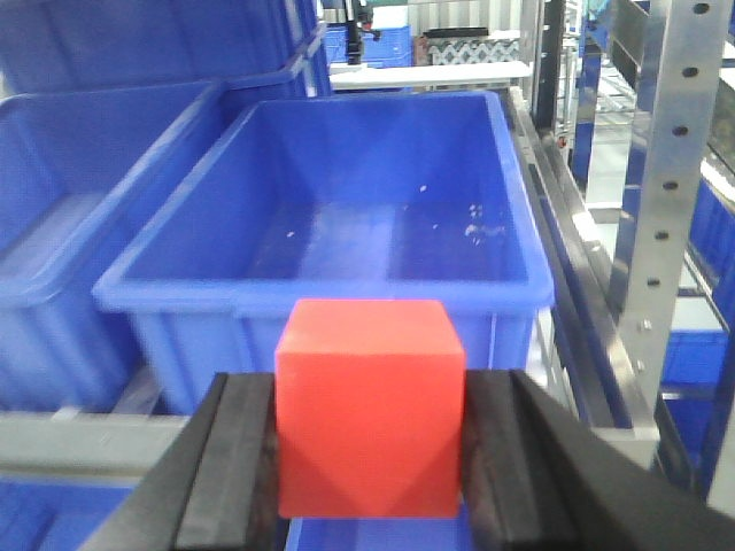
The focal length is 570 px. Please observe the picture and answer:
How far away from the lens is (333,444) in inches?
4.15

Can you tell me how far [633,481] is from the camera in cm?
7.5

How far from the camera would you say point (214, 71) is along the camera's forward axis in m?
0.86

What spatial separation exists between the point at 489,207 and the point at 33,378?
0.55 metres

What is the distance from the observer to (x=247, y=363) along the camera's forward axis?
1.631ft

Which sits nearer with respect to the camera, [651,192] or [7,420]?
[7,420]

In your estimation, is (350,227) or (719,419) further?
(350,227)

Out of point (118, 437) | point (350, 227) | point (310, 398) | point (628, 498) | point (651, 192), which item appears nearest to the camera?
point (628, 498)

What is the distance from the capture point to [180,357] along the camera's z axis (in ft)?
1.69

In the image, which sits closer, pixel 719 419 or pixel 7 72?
pixel 719 419

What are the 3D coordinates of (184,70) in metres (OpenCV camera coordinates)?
(-0.277, -0.279, 0.858)

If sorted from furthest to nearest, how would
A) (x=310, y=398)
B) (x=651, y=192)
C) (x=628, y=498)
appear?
(x=651, y=192) > (x=310, y=398) > (x=628, y=498)

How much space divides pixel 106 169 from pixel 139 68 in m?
0.17

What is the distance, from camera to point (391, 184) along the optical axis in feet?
2.93

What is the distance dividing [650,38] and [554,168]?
20.49 inches

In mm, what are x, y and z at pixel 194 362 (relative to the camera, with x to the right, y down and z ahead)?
(-158, 96, 517)

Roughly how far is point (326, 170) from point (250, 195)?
0.491 ft

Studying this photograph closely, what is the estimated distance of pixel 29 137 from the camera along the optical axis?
88.6cm

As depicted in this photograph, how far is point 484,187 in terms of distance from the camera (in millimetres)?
806

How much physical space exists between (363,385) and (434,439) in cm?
1.8

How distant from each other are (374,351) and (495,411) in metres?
0.02

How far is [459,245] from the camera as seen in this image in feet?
2.61

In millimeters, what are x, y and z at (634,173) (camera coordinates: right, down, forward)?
(241, -76, 524)
